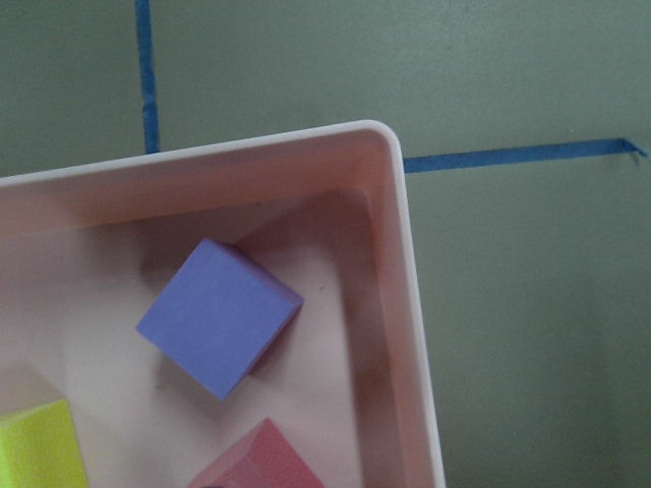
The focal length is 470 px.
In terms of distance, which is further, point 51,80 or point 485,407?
point 51,80

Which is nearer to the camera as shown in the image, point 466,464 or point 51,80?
point 466,464

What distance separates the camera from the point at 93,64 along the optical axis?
0.325 meters

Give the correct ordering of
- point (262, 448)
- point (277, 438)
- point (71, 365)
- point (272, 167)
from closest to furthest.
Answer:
point (272, 167), point (262, 448), point (277, 438), point (71, 365)

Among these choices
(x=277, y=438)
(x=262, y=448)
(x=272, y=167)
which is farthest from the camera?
(x=277, y=438)

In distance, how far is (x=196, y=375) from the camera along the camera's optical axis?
24.7 cm

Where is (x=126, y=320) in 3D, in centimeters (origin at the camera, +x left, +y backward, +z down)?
(13.3, -31.2, 5.2)

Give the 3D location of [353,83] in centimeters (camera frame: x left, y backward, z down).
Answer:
(-1.8, -31.5, -10.6)

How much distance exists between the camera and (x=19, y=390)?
0.313 m

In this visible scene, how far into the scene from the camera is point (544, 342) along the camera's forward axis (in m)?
0.300

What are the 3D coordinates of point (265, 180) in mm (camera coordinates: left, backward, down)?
(34, -266, -35)

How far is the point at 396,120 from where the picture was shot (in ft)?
1.024

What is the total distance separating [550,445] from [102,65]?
1.278 ft

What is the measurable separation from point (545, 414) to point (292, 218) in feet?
0.671

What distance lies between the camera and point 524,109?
0.308m

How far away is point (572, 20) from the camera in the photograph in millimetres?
309

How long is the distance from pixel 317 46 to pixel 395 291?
0.583 feet

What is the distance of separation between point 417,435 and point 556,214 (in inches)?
6.68

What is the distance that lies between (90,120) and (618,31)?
35.9 centimetres

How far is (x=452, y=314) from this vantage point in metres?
0.304

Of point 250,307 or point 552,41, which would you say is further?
point 552,41

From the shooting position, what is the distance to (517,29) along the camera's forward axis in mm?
311

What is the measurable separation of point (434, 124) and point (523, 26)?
8.8cm
